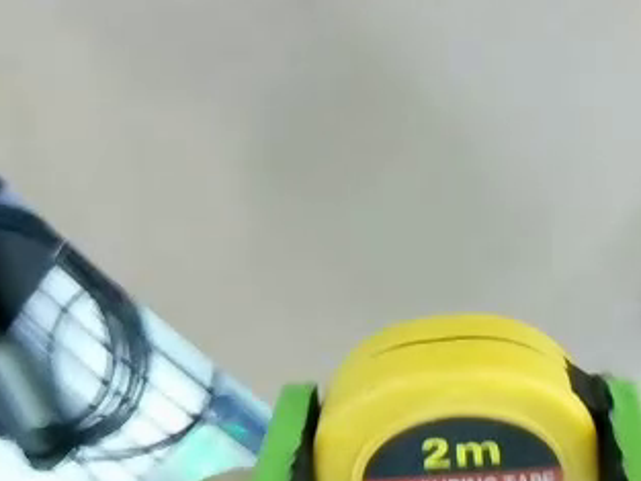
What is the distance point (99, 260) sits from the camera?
0.413 m

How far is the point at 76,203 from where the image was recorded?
402mm

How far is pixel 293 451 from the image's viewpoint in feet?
0.403

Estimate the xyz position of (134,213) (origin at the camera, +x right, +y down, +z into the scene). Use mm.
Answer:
(-103, -14, 403)

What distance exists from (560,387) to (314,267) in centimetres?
29.3

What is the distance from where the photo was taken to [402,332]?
5.38 inches

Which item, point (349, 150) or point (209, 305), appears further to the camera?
point (209, 305)

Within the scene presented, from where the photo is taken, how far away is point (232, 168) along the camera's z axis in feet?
1.288

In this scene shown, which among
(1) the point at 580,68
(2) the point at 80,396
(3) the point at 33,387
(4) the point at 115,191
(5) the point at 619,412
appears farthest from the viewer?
(2) the point at 80,396

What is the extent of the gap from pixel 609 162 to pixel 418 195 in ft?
0.352

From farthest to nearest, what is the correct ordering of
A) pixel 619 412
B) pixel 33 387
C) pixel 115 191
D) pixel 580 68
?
pixel 33 387
pixel 115 191
pixel 580 68
pixel 619 412

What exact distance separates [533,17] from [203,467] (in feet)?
1.485

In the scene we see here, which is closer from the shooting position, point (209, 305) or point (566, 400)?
point (566, 400)

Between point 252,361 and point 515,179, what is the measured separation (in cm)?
18.3

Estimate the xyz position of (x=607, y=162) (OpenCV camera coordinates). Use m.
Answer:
(0.156, -0.042, 0.385)

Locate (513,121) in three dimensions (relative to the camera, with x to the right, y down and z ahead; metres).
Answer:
(0.101, -0.063, 0.379)

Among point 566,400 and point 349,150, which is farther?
point 349,150

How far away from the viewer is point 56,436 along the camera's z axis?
22.73 inches

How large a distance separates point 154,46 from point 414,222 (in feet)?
0.548

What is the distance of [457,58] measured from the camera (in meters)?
0.368

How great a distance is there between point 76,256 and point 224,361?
18.7 centimetres

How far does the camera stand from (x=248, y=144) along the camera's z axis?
0.388 meters

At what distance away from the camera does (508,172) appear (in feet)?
1.274
